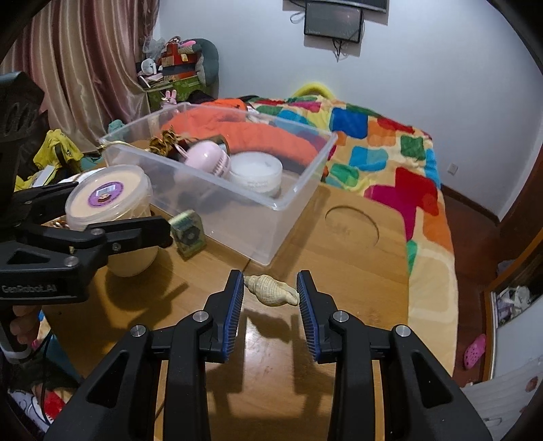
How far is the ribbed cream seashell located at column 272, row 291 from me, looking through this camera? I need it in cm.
11.2 cm
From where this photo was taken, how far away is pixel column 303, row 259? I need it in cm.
19.2 cm
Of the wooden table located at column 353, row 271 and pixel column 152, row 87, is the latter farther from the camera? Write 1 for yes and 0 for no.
1
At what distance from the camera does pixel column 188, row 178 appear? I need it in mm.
148 mm
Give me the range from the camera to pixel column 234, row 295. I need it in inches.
3.6 in
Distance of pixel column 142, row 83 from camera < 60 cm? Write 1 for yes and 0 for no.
0
